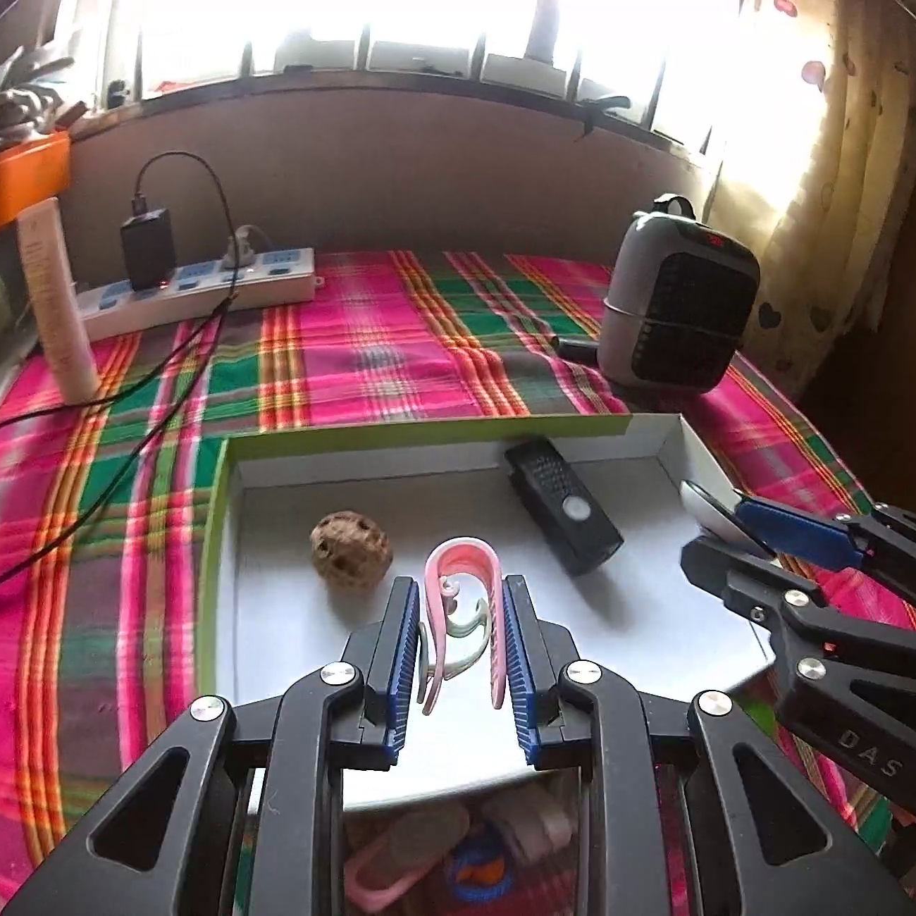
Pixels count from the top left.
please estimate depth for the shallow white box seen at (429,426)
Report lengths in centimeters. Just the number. 19.3
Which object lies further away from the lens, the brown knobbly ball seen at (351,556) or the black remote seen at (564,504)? black remote
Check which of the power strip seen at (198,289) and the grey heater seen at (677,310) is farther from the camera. power strip
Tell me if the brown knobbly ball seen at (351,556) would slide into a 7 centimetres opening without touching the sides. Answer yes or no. Yes.
